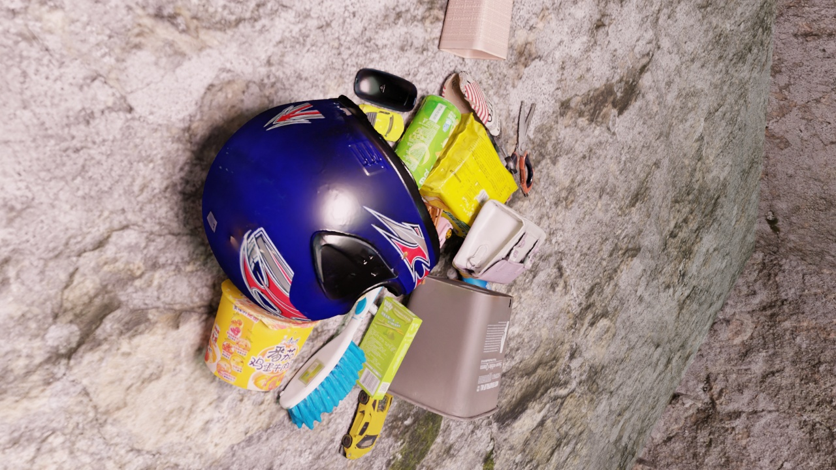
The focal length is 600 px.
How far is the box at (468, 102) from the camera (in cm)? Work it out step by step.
Edge pixels: (444, 82), (500, 132)
True size across the view ≈ 13.6 cm
Apparent size = √((500 − 444)² + (132 − 82)²) = 75 px
Distance = focal length × true size / apparent size = 600 × 13.6 / 75 = 108.8 cm
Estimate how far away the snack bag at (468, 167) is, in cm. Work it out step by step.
Edge pixels: (423, 198), (488, 133)
True size across the view ≈ 16.7 cm
Apparent size = √((488 − 423)² + (198 − 133)²) = 92 px
Distance = focal length × true size / apparent size = 600 × 16.7 / 92 = 108.9 cm
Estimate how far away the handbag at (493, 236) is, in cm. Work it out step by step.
Edge pixels: (505, 205), (466, 277)
True size across the view ≈ 15.5 cm
Apparent size = √((505 − 466)² + (277 − 205)²) = 82 px
Distance = focal length × true size / apparent size = 600 × 15.5 / 82 = 113.4 cm
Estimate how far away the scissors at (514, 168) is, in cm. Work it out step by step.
Edge pixels: (494, 138), (525, 196)
True size across the view ≈ 12.9 cm
Apparent size = √((525 − 494)² + (196 − 138)²) = 66 px
Distance = focal length × true size / apparent size = 600 × 12.9 / 66 = 117.3 cm
